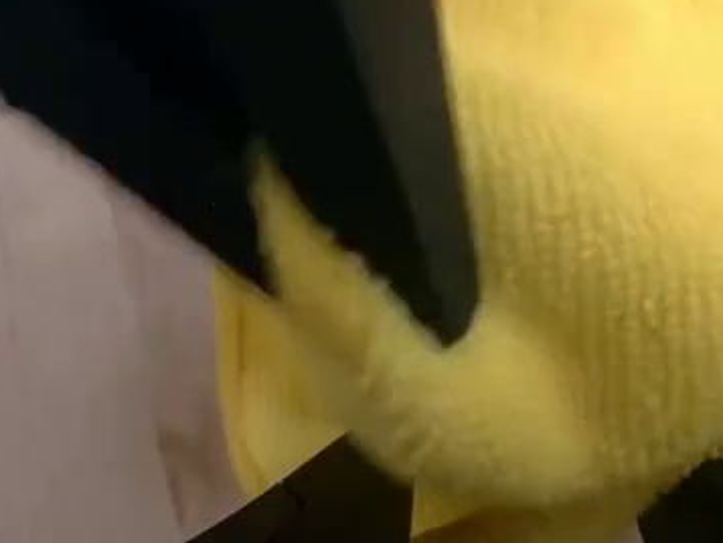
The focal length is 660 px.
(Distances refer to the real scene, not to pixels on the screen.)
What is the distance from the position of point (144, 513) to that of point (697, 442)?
4.06 inches

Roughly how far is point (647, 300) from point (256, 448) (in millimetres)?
78

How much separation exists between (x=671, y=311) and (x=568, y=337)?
11 mm

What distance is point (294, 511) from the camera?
68 mm

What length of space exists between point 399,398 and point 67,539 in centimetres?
9.7

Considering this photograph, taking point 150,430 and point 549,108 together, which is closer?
point 549,108

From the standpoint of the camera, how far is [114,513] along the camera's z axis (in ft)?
0.431

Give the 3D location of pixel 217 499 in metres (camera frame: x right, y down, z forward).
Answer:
(-0.027, 0.044, 0.129)

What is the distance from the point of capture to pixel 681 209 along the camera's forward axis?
67 mm

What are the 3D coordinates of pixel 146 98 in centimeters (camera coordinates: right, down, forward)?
(-1.5, -1.2, 5.2)

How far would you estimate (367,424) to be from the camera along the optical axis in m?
0.066

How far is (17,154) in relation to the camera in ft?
0.591

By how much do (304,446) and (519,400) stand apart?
0.056 meters

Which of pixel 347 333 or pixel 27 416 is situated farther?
pixel 27 416

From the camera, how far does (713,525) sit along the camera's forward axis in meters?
0.070

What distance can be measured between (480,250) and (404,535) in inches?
1.83

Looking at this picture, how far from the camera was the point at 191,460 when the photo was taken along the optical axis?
13.4 centimetres

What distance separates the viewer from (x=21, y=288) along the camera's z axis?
0.160m

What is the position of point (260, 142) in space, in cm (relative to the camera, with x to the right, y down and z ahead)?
(-0.7, -1.0, 5.3)

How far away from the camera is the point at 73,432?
141 mm
